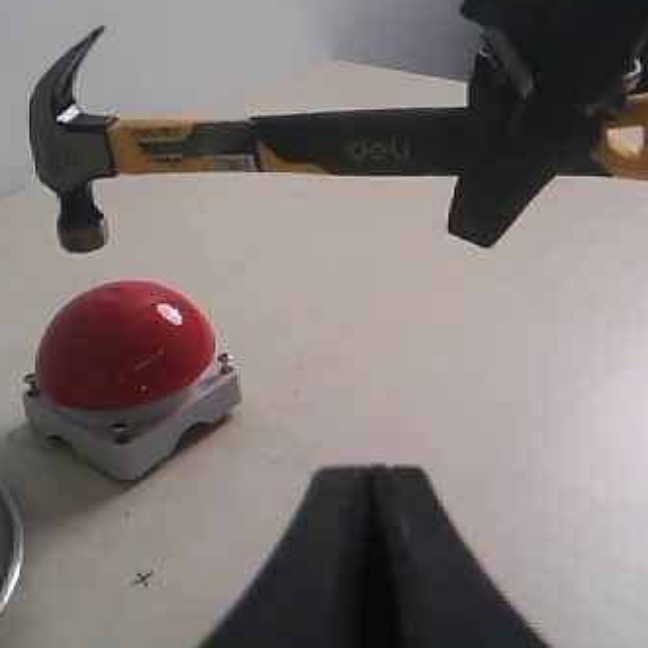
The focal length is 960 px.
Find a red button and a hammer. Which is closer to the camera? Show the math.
Red button: pixel (128, 343), depth ~ 48.1 cm
Hammer: pixel (81, 147), depth ~ 41.5 cm
Compare the depths: 41.5 < 48.1
Answer: hammer
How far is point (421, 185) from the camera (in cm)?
81.2
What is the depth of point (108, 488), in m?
0.475
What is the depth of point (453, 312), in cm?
62.7
